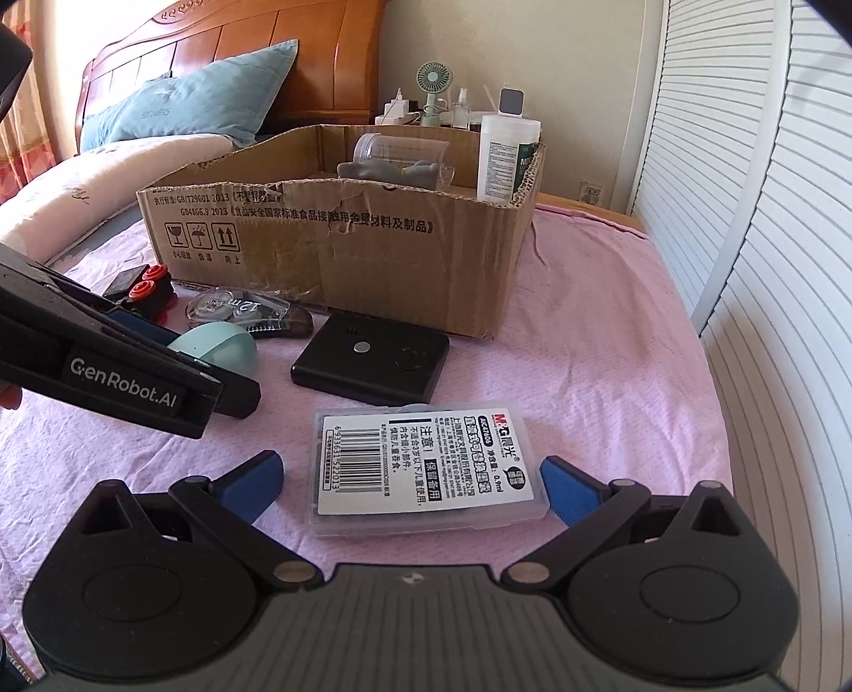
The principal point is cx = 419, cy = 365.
> Using a camera-centered coordinate system with x right, y down, z forward, where is the barcode label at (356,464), in cm?
[-2.1, 3.7, 14.4]
> Relative to the camera, what is the 3D location of the white bottle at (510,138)? Give three values in cm along the axes x right, y down, z forward.
[8.0, -18.9, 28.4]
